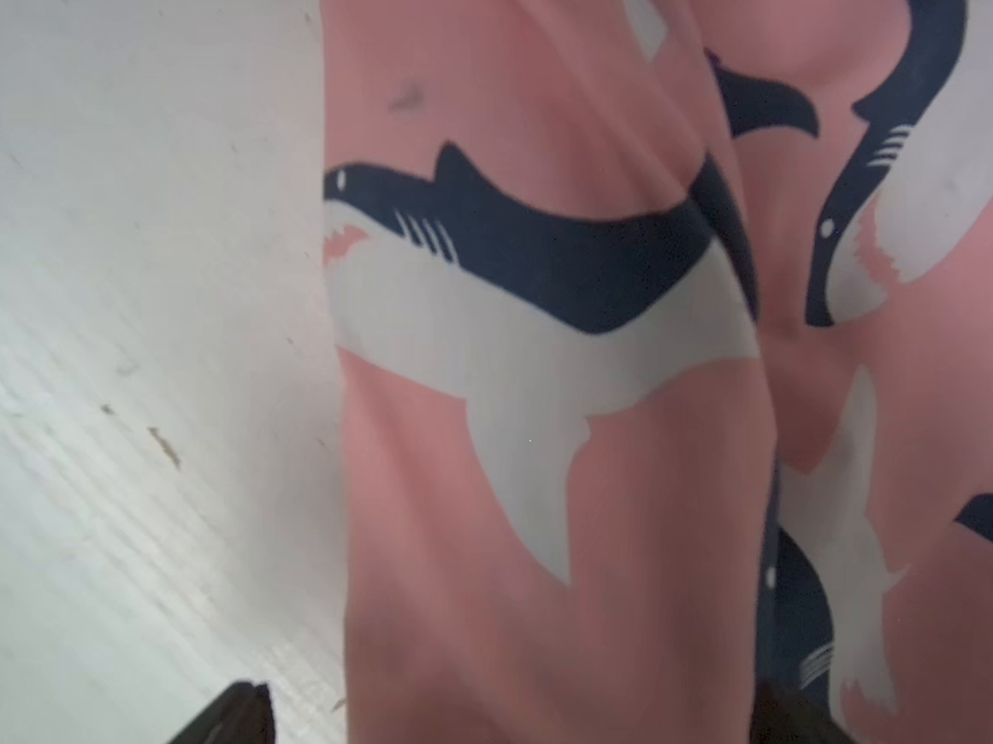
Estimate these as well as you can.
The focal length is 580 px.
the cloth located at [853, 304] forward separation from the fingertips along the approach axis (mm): 90
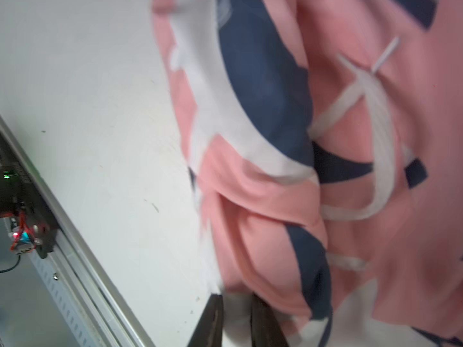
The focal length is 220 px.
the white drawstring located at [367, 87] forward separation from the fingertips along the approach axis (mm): 31
